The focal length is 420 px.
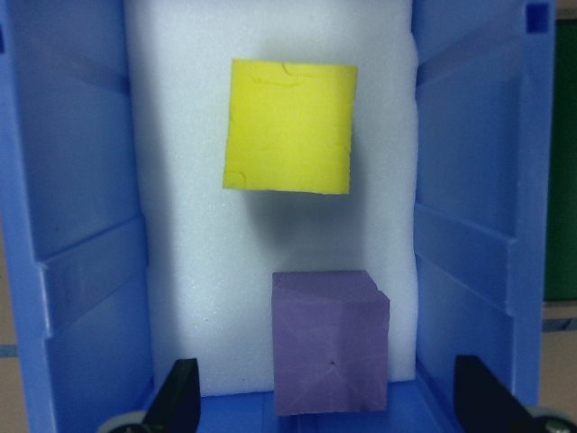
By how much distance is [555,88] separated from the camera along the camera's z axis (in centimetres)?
21.6

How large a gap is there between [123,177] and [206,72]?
0.079 meters

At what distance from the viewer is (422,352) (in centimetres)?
26.6

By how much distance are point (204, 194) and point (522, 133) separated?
174 millimetres

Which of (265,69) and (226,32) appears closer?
(265,69)

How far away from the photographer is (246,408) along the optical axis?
26.6 cm

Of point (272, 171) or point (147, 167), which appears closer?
point (272, 171)

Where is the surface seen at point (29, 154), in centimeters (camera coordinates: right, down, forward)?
(-9.7, -2.3, 15.4)

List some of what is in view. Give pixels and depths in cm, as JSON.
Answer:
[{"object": "yellow block", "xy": [288, 125], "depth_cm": 19.3}, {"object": "purple block", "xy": [330, 342], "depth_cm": 20.8}]

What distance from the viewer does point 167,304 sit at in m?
0.264

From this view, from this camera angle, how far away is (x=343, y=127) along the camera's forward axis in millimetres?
194

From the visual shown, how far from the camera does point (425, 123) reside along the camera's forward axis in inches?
9.58

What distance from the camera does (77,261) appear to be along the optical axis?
7.13 inches

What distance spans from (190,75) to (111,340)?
0.155m

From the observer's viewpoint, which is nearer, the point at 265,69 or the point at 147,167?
the point at 265,69

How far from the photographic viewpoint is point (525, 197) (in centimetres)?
15.5

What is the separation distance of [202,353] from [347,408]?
10.3 cm

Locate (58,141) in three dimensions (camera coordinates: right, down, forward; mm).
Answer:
(-97, -31, 173)
